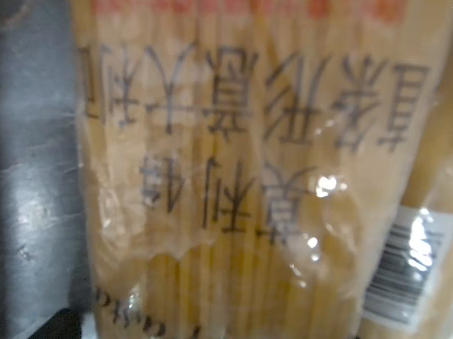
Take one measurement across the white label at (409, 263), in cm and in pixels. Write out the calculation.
Real span ≈ 3.6 cm
Opposite edges: (386, 325), (430, 211)
Span in the image = √((430 - 386)² + (325 - 211)²) = 122 px
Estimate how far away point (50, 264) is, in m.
0.088
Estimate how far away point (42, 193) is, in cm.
8.0
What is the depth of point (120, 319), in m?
0.069
